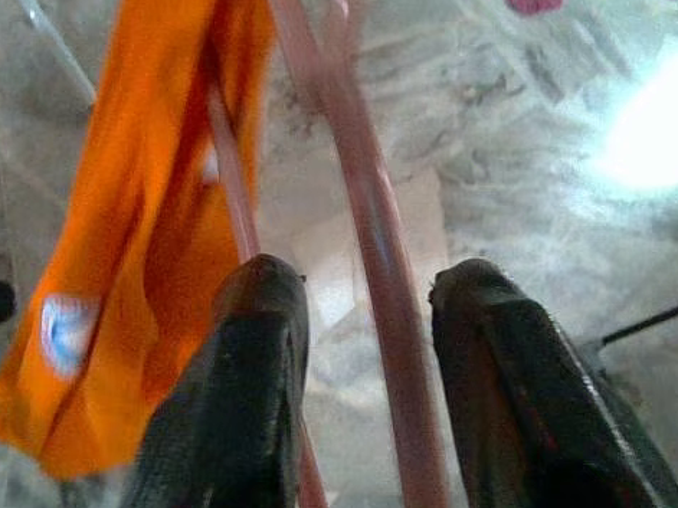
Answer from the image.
- please estimate depth for point <429, 71>
[centimetres] Round it. Write numbers in words.
- one hundred thirty-six centimetres
- Between point <196, 64> and point <444, 213>, which is nearer the lens?
- point <196, 64>
- Find the distance between point <431, 156> and point <429, 71>. [centimetres] Round it. Write numbers in words.
- twenty-four centimetres
- what depth is point <431, 156> at
[centimetres] Round it. Write numbers in words.
- one hundred twenty-four centimetres
